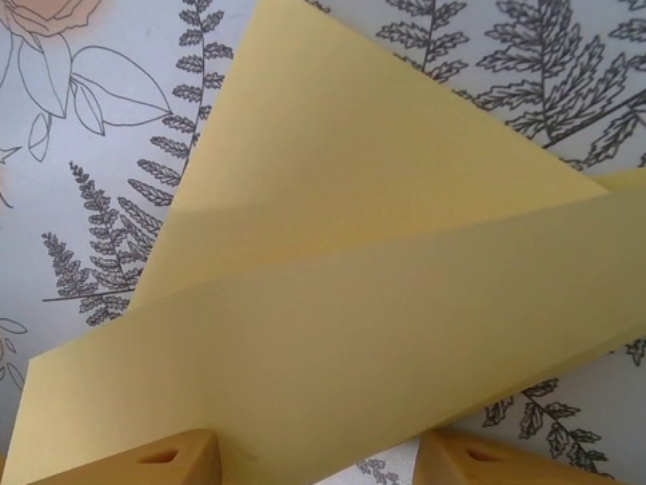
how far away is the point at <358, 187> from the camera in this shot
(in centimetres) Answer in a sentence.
The camera is 8.4 cm from the point at <358, 187>.

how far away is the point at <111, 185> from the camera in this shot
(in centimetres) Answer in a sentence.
The camera is 10.8 cm from the point at <111, 185>.

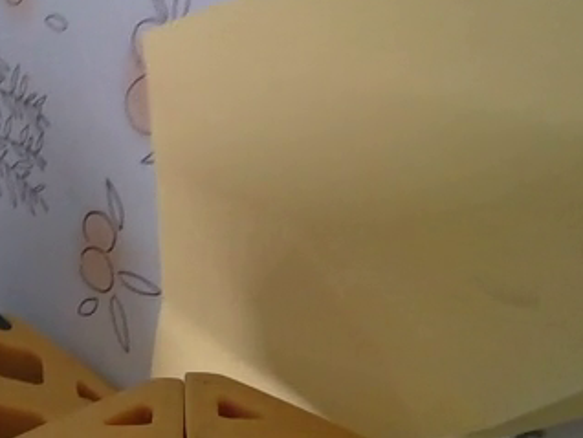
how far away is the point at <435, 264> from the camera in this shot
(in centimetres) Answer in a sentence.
The camera is 8.9 cm from the point at <435, 264>.

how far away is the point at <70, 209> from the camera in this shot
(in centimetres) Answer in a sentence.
The camera is 13.9 cm from the point at <70, 209>.

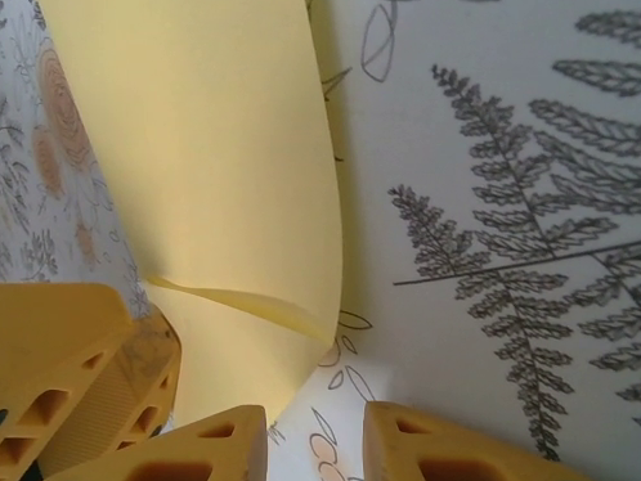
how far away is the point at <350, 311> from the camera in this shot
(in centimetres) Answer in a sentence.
The camera is 9.6 cm from the point at <350, 311>.

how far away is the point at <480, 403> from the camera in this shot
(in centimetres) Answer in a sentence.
The camera is 8.0 cm from the point at <480, 403>.

